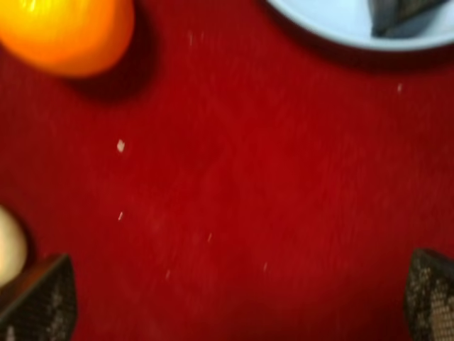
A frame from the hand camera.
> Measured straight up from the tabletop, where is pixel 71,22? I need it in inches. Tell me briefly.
Its height is 2.7 in.
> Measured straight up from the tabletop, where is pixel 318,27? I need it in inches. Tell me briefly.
It's 1.1 in up.
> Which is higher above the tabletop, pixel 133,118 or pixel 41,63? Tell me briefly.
It's pixel 41,63.
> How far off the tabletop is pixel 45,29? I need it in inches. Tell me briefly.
It's 2.8 in up.
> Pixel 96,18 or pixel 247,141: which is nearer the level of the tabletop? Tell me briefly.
Pixel 247,141 is lower.
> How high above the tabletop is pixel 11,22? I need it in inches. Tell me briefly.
It's 2.7 in up.
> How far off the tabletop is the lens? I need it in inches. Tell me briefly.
The camera is at 11.3 in.
